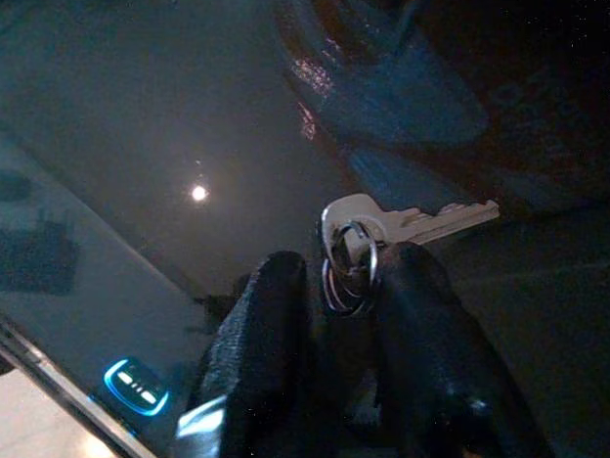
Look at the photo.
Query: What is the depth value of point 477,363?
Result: 6.2 centimeters or so.
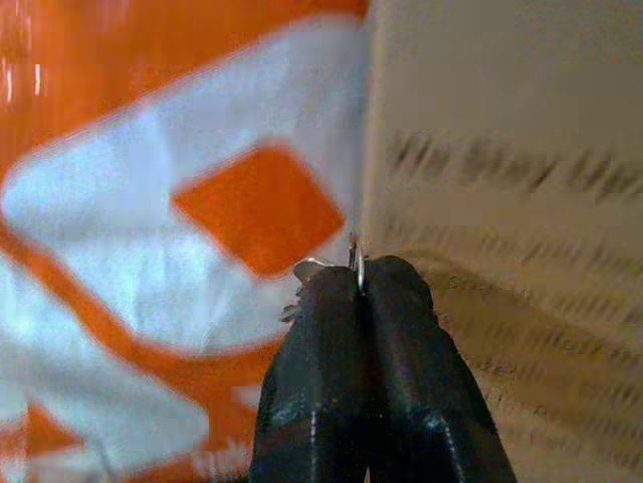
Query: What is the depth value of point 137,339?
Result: 19.0 centimeters or so.
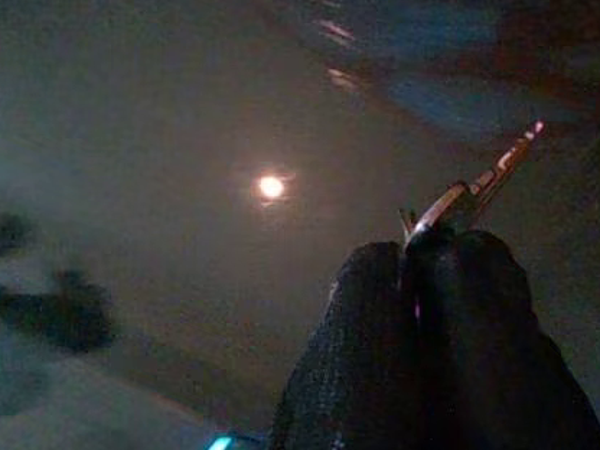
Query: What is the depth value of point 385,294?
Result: 7.6 centimeters or so.
